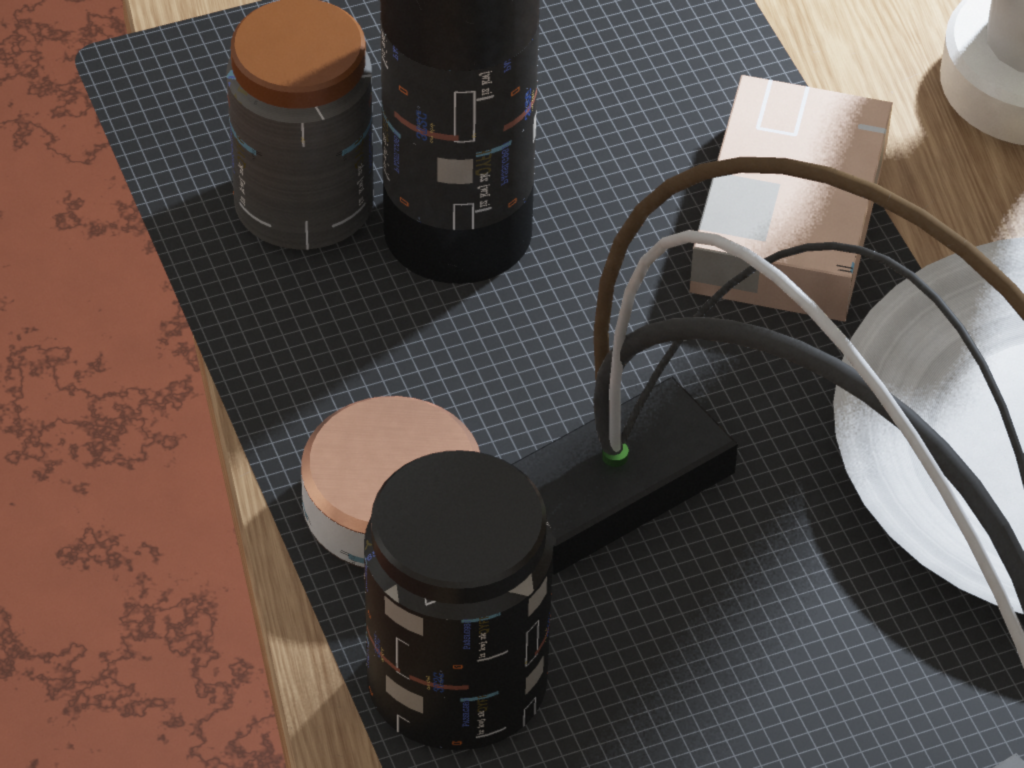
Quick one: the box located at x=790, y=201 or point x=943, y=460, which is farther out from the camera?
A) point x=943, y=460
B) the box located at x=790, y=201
B
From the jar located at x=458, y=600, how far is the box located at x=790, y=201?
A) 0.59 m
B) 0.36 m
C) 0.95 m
B
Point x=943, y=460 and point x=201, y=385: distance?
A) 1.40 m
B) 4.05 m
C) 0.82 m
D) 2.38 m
A
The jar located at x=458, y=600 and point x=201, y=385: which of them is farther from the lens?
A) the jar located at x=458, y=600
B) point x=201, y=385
B
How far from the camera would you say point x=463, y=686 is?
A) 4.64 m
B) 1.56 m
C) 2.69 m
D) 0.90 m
B
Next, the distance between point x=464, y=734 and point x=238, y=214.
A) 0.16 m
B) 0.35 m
B
